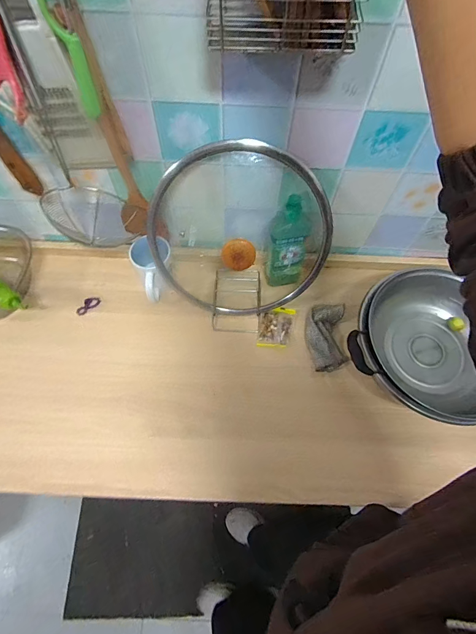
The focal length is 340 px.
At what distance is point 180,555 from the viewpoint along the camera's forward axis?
112.9cm

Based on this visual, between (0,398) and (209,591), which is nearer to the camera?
(0,398)

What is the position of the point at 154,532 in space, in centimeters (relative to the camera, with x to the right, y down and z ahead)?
(-28.2, 72.7, 115.5)

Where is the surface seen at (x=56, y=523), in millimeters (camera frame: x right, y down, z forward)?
(-628, 717, 1187)

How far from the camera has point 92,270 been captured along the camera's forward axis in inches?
29.71

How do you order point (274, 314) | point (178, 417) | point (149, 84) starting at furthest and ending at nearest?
point (274, 314) > point (178, 417) > point (149, 84)

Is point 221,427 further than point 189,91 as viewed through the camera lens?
Yes

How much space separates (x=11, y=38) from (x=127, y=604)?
4.634 ft

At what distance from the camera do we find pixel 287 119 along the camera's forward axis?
48.9 centimetres

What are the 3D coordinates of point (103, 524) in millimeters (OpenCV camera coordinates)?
(-459, 708, 1167)

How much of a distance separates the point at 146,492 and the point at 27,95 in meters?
0.598

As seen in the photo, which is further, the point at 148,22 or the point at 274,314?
the point at 274,314

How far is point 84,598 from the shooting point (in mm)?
1089

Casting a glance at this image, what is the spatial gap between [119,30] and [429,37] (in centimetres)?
35.7

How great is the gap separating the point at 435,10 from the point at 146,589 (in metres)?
1.447

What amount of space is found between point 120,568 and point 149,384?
87.0cm

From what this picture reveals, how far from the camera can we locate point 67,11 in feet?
1.187

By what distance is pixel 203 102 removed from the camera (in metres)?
0.473

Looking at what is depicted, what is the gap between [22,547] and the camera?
1.157m

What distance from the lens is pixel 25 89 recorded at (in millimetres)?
415

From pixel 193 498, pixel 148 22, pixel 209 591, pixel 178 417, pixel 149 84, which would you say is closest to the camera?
pixel 148 22

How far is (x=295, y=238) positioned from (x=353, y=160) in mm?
155

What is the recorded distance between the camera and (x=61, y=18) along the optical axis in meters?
0.363
